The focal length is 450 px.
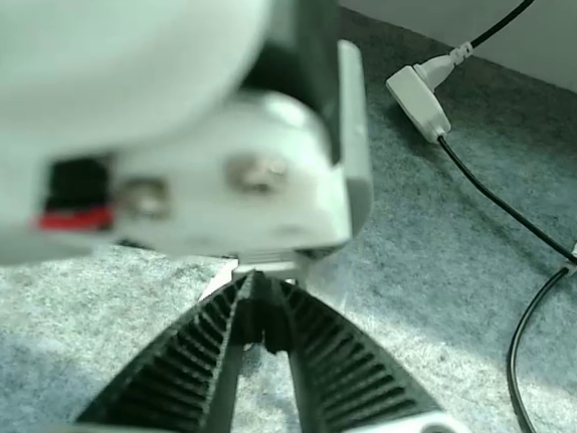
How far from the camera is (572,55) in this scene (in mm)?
357

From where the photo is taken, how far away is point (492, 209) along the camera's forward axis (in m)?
0.253

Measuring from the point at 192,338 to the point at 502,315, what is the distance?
164 mm

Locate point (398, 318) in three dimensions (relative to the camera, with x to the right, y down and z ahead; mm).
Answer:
(50, 47, 206)

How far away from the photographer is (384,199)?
9.66 inches

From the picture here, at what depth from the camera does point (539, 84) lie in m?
0.339

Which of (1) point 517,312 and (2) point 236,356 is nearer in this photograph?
(2) point 236,356

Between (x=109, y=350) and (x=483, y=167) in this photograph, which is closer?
(x=109, y=350)

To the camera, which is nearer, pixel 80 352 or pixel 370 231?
pixel 80 352

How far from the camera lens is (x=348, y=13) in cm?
36.4

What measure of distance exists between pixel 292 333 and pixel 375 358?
2.1 centimetres

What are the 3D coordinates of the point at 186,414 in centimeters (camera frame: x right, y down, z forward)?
(-1.9, 3.7, 8.5)

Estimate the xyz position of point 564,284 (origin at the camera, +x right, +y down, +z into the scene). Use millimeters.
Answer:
(143, 35, 229)

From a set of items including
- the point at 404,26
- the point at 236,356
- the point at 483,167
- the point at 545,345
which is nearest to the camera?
the point at 236,356

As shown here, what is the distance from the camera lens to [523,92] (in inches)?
12.93

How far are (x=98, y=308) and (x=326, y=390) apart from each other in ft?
0.447

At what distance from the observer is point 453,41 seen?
37.6 centimetres

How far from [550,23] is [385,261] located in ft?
0.871

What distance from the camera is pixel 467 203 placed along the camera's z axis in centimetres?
25.3

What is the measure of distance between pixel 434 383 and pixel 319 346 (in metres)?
0.113

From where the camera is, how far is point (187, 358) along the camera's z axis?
0.097 m

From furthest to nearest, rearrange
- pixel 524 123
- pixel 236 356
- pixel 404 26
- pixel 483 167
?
1. pixel 404 26
2. pixel 524 123
3. pixel 483 167
4. pixel 236 356

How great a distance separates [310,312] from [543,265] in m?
0.178
